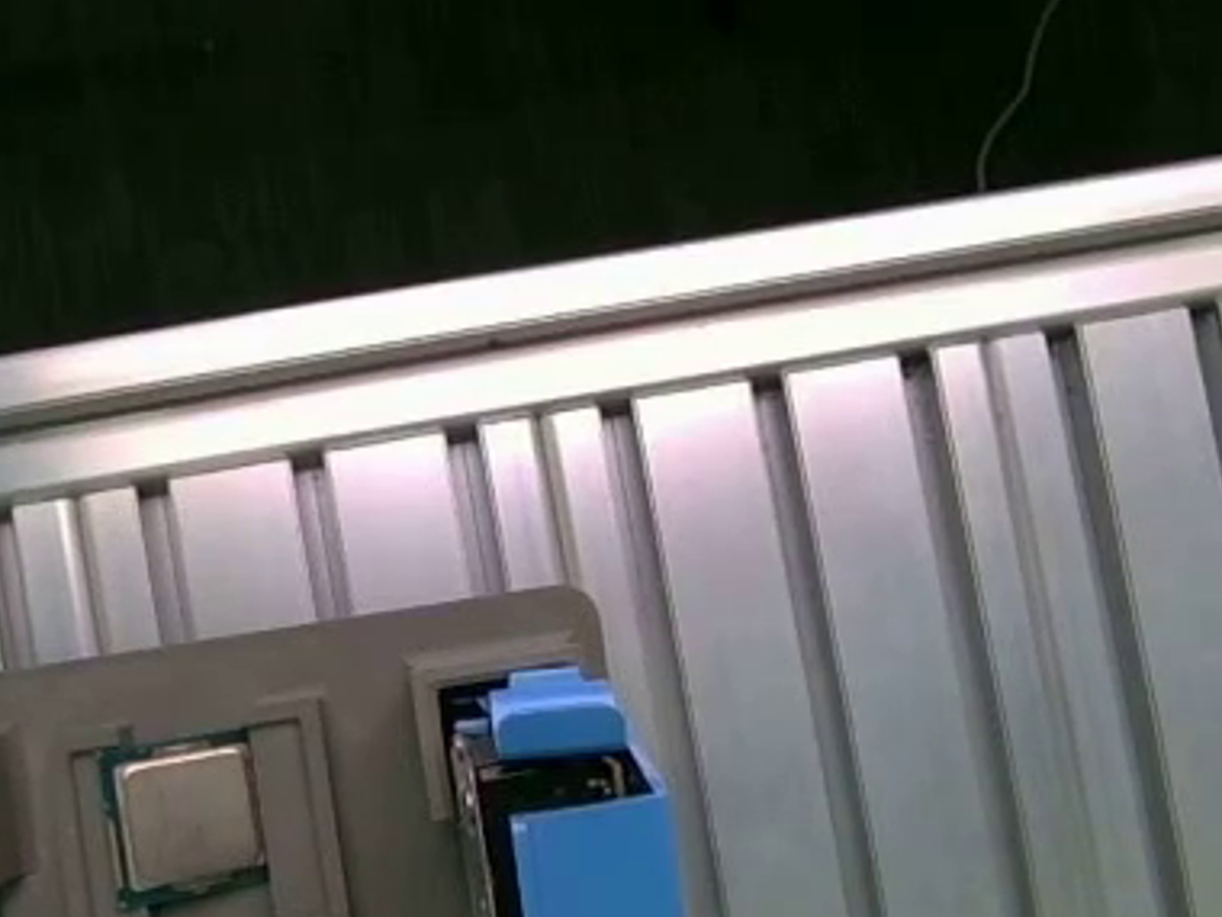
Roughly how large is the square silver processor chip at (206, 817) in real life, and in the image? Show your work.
Physical span ≈ 3.2 cm
Edges: (119, 828), (257, 811)
Apparent span = √((257 - 119)² + (828 - 811)²) = 139 px
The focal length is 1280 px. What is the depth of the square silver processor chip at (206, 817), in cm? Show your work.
Distance from the camera = focal length × physical span / apparent span = 1280 × 3.2 / 139 = 29.5 cm
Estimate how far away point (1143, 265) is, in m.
0.332
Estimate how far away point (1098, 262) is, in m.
0.333
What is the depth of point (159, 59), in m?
1.130
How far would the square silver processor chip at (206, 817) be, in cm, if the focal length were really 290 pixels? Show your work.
Distance from the camera = focal length × physical span / apparent span = 290 × 3.2 / 139 = 6.7 cm
